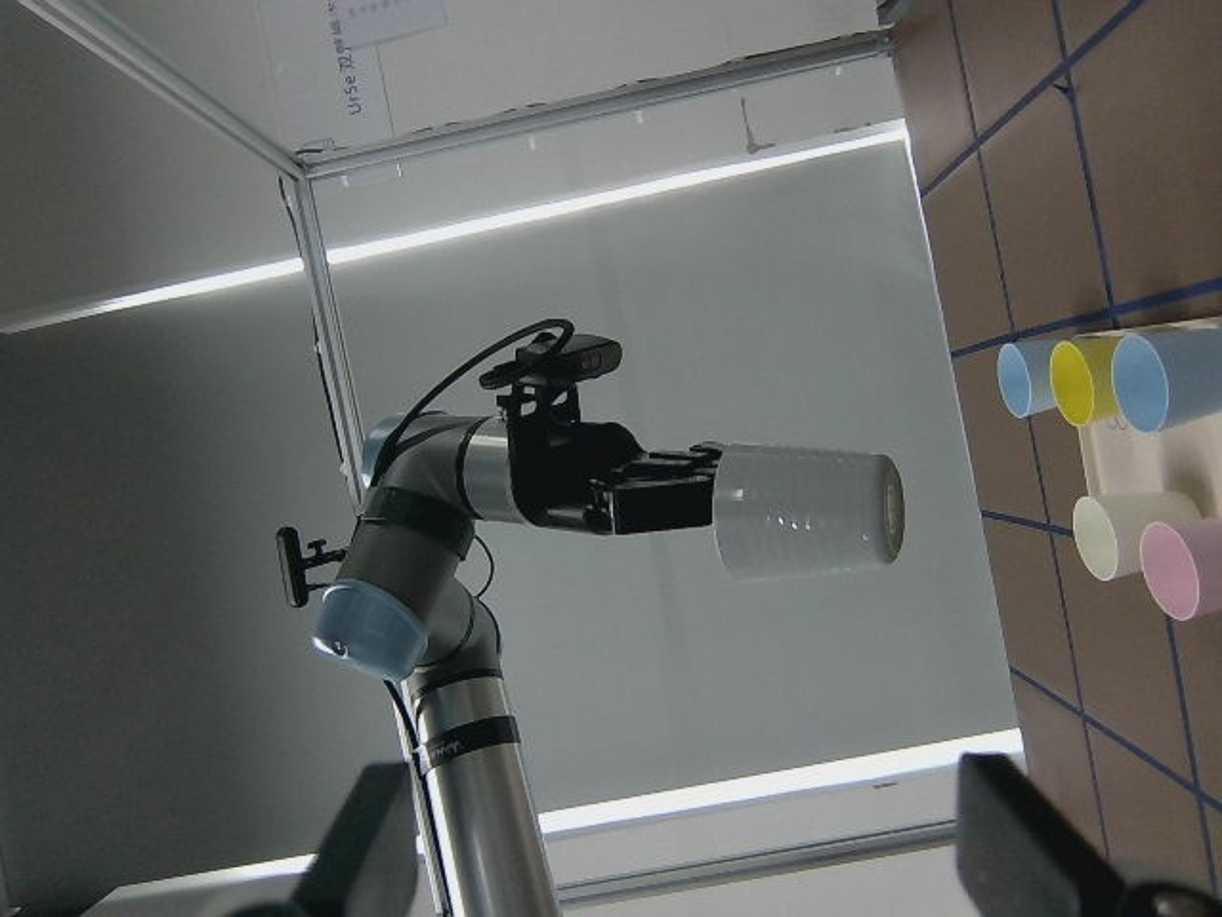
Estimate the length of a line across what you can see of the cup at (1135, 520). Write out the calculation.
Actual span ≈ 6.5 cm
Edge pixels: (1134, 493), (1139, 567)
Apparent span = √((1139 − 1134)² + (567 − 493)²) = 74 px
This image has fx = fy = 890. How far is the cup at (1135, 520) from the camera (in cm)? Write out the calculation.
Depth = focal length × actual span ÷ apparent span = 890 × 6.5 ÷ 74 = 78.2 cm
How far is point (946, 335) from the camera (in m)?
1.327
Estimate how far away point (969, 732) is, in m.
2.549
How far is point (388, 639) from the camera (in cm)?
62.4
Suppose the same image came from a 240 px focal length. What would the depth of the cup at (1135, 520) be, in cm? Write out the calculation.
Depth = focal length × actual span ÷ apparent span = 240 × 6.5 ÷ 74 = 21.1 cm
